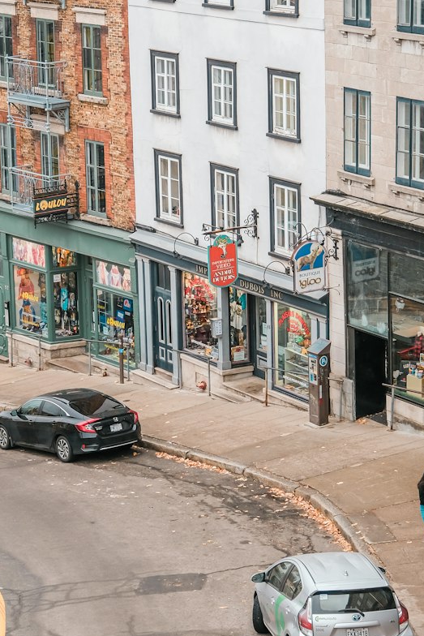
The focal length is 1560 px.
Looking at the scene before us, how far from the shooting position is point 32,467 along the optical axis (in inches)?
1349

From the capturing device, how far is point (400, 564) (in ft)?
82.3

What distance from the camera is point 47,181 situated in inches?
1747

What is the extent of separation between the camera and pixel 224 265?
37.2 meters

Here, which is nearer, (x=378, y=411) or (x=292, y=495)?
(x=292, y=495)

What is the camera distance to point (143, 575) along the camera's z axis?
25.8 meters

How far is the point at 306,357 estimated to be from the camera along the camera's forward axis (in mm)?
36925

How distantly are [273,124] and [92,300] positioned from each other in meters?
10.8

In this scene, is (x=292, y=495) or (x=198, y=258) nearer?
(x=292, y=495)

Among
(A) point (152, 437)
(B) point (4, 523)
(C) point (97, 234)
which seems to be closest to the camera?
(B) point (4, 523)

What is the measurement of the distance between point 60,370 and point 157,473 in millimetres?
13385

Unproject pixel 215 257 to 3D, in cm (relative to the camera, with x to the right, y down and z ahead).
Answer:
(8, -143, 3692)

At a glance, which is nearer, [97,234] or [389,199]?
[389,199]

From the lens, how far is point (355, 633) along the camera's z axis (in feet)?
66.1

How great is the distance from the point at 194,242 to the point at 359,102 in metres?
7.69

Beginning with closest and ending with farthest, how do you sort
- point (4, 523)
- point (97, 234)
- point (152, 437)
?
point (4, 523) → point (152, 437) → point (97, 234)

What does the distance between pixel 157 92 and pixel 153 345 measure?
6.95 m

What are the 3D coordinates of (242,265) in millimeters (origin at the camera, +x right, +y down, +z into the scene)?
(749, -1273, 37960)

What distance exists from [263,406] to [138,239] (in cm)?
654

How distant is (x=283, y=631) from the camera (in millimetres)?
21044

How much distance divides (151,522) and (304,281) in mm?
7549

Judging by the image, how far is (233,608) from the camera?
2388 cm

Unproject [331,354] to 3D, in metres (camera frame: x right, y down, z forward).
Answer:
(2.72, 0.81, 35.62)
